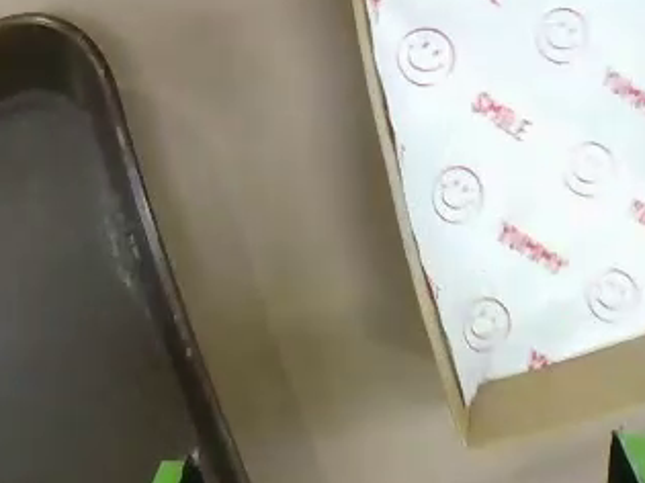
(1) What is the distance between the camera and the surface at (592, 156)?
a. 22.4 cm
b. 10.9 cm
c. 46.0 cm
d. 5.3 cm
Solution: a.
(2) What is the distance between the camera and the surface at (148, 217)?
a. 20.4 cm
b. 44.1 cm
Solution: a.
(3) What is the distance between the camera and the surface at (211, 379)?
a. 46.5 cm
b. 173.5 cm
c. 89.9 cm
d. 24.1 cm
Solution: d.
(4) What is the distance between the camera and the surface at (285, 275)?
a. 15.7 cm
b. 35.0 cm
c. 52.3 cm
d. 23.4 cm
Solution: d.
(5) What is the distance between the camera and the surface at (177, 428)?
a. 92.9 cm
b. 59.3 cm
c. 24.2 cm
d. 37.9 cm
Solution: c.
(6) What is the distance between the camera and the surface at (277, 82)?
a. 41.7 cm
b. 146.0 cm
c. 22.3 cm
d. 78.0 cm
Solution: c.
